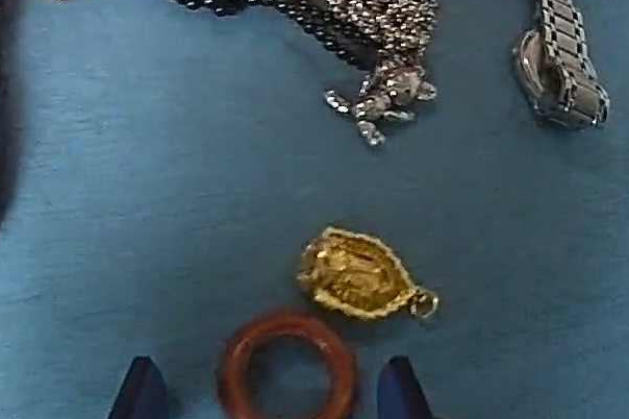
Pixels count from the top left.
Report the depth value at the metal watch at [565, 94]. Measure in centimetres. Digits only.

15.7

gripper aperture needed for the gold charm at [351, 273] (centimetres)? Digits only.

1.8

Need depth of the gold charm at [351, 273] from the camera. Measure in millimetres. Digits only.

135

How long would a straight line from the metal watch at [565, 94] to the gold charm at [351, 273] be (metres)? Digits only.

0.080

